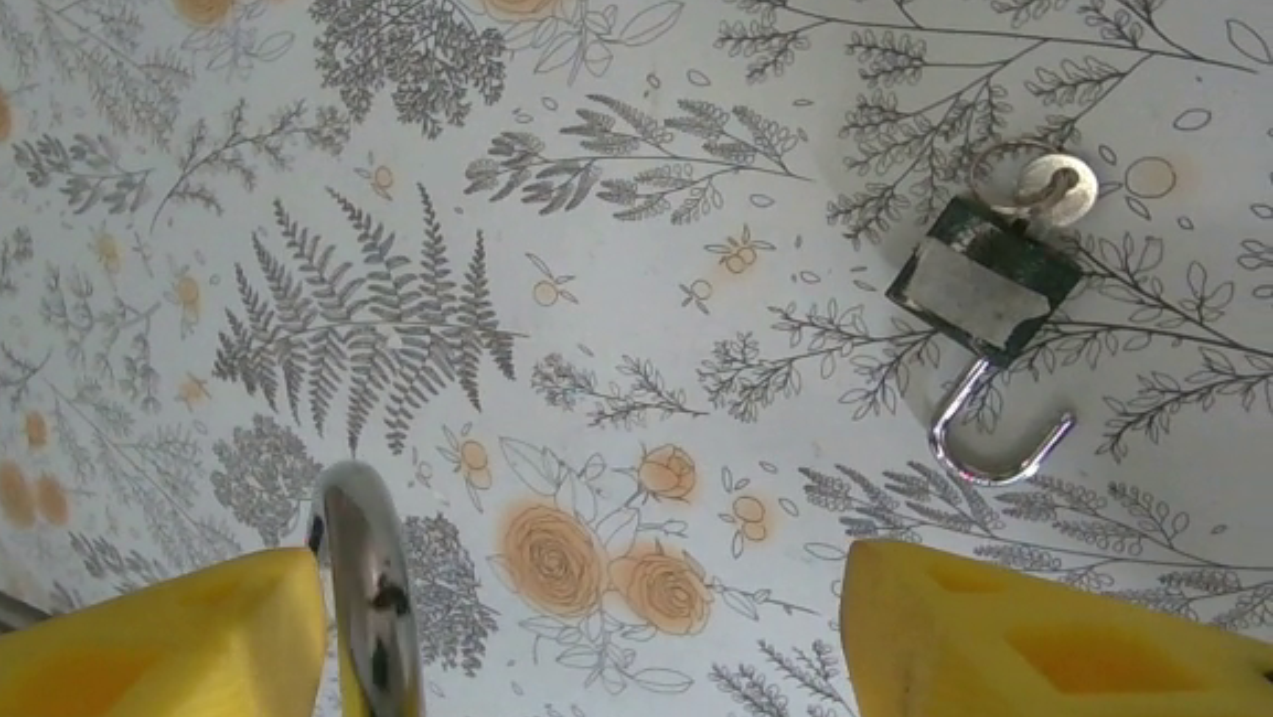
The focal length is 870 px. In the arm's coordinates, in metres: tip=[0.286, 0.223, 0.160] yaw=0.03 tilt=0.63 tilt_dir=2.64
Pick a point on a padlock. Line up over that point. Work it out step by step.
Padlock: at (980, 281)
Going straight down, the gripper lands at: (890, 329)
Offset right in the image ≈ 0.021 m
Offset up in the image ≈ 0.015 m
Image right, in the arm's axes = (cos(yaw), sin(yaw)) = (cos(0.03), sin(0.03)) = (1.000, 0.030)
Image up, in the arm's axes = (-sin(yaw), cos(yaw)) = (-0.030, 1.000)
Move = offset right × image right + offset up × image up = 0.021 × (1.000, 0.030) + 0.015 × (-0.030, 1.000) = (0.021, 0.016) m
New position = tip + move = (0.286, 0.223) + (0.021, 0.016) = (0.307, 0.239) m
Distance to move = √(0.021² + 0.016²) = 0.026 m
Lined up before moving (within 0.02 m)? 0.026 ≥ 0.02, so no
